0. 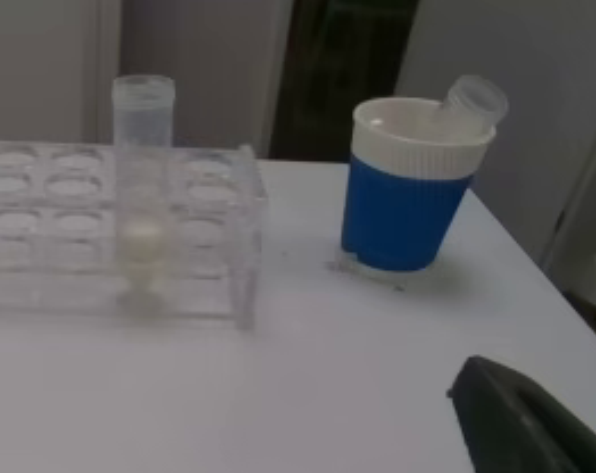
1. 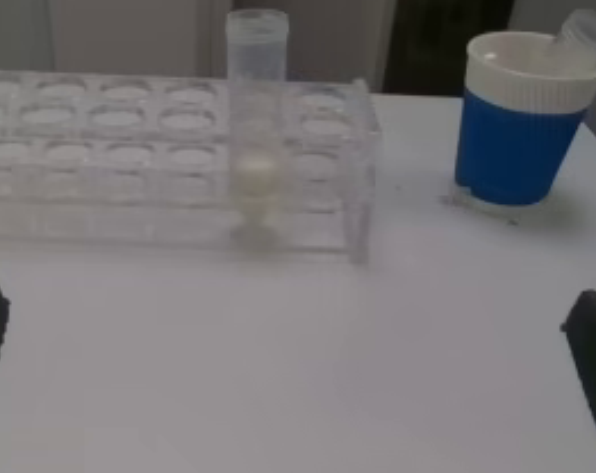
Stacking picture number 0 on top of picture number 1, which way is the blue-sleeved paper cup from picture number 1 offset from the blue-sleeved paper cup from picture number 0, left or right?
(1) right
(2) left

1

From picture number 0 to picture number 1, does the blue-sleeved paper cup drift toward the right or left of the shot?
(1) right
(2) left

1

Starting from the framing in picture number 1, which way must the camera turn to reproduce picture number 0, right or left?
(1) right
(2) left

1

